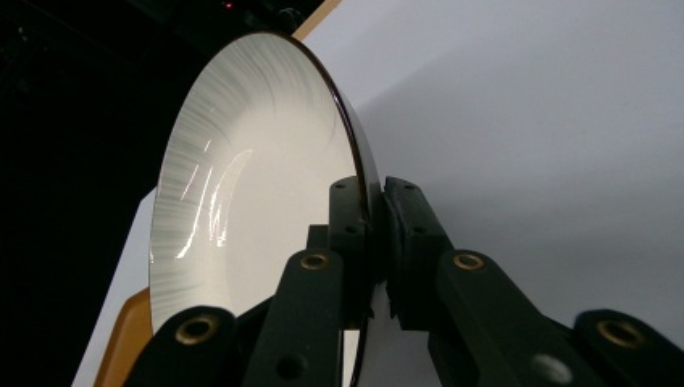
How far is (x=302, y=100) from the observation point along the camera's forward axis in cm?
14.6

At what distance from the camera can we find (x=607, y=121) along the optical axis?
129 mm

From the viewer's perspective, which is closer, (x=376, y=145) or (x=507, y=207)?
(x=507, y=207)

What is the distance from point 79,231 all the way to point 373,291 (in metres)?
1.12

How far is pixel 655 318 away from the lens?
3.91 inches

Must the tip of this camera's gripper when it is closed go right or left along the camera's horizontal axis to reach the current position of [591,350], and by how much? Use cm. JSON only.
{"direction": "right", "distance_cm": 2.7}

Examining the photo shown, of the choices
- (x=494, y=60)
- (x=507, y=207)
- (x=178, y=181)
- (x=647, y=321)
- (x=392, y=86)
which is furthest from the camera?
(x=392, y=86)

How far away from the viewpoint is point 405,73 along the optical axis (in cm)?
23.3

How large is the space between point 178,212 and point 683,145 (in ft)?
0.74

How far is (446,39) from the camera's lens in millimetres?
217

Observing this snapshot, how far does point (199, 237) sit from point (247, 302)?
49mm

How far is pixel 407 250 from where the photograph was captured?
75 millimetres

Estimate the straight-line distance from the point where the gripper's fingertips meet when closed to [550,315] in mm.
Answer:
72

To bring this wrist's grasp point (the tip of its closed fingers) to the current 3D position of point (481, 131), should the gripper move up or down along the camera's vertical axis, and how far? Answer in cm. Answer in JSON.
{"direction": "up", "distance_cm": 3.6}

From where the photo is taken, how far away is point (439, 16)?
0.756 ft

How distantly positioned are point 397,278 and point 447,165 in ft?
0.35

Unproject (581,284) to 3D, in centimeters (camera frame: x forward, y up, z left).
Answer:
(11.5, -3.0, -7.9)

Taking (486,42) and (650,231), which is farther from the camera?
(486,42)

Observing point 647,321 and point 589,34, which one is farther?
point 589,34

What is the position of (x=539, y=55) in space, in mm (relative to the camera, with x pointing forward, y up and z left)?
(162, 64, -92)

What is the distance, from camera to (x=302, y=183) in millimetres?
158

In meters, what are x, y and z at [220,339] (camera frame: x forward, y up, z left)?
(0.054, -0.023, 0.019)

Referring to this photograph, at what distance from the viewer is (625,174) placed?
0.12 meters

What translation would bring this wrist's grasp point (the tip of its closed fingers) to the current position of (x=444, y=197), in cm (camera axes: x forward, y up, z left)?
(5.5, 0.4, -4.0)

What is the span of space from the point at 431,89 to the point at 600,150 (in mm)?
101

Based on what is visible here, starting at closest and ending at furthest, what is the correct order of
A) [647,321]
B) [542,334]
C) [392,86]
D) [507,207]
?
1. [542,334]
2. [647,321]
3. [507,207]
4. [392,86]
